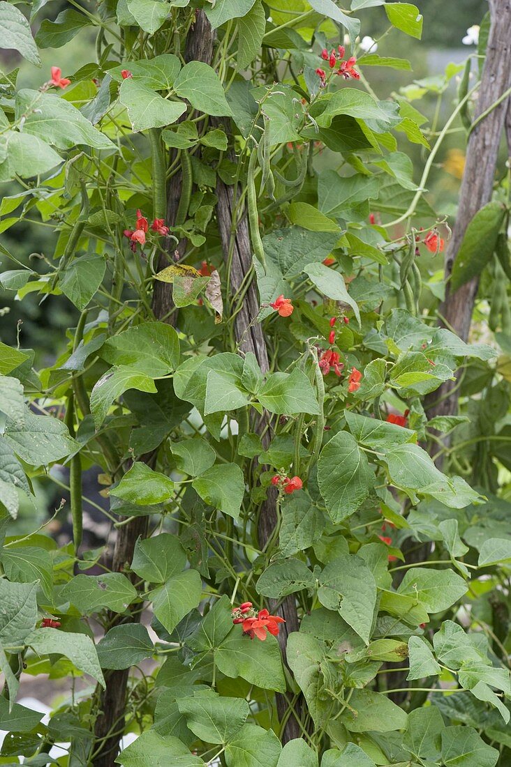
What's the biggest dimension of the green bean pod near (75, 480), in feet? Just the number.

0.7

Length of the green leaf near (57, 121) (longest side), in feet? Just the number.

0.4

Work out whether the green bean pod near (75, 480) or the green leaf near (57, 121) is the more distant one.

green bean pod

